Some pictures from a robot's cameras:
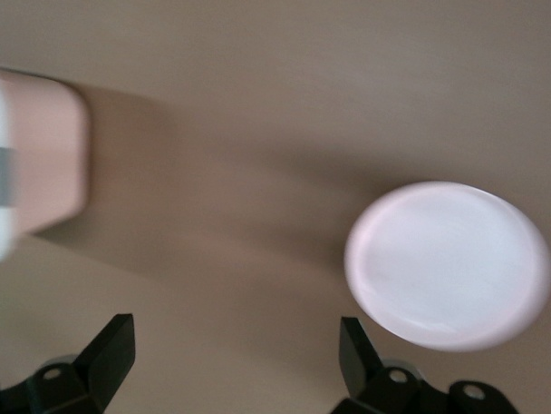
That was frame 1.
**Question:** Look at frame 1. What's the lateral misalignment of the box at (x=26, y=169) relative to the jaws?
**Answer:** 10.1 inches left

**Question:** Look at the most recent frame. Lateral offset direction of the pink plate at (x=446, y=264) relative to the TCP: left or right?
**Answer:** right

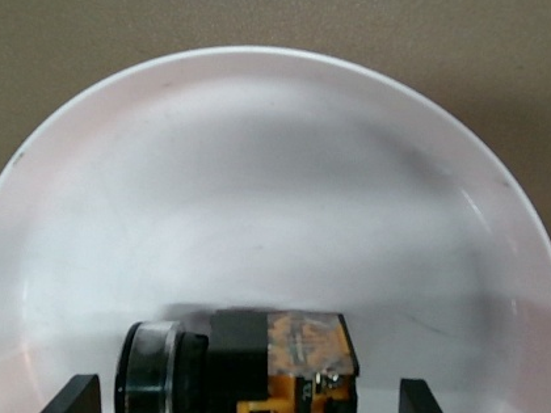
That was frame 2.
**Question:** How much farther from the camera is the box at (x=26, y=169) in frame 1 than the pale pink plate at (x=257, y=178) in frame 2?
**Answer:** 9.3 inches

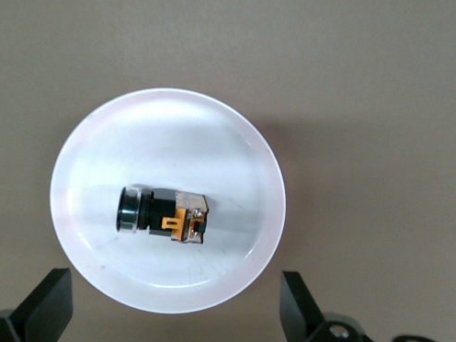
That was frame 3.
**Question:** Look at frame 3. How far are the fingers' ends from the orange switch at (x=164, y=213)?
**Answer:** 3.9 inches

